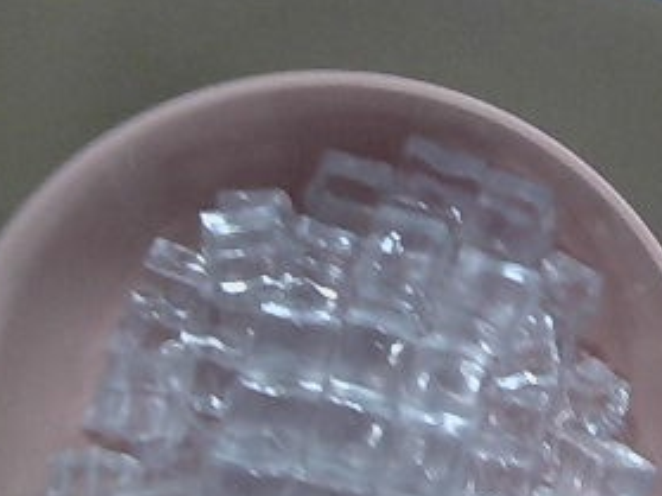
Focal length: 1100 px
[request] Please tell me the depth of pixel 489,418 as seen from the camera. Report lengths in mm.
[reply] Pixel 489,418 sits about 316 millimetres away.
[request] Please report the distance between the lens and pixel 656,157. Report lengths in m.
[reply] Pixel 656,157 sits about 0.358 metres away.
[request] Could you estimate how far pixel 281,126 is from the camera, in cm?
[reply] That's 30.5 centimetres.
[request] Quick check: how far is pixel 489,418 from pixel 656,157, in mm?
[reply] roughly 110 millimetres
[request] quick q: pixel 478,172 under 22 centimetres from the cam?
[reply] No
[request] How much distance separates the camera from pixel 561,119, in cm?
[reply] Depth: 36.3 centimetres.
